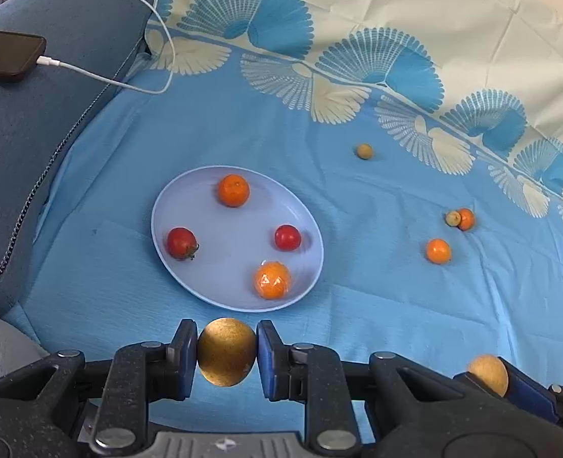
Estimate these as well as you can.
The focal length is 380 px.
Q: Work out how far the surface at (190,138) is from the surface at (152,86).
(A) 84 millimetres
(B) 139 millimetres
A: B
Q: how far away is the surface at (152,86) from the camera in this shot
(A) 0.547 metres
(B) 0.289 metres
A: A
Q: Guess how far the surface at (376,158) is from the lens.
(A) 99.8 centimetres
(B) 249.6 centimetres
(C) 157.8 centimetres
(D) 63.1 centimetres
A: D
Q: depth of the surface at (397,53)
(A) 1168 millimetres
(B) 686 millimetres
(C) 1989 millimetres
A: B
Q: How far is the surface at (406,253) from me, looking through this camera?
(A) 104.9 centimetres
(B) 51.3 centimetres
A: B
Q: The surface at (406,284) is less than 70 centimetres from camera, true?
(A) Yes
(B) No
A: A
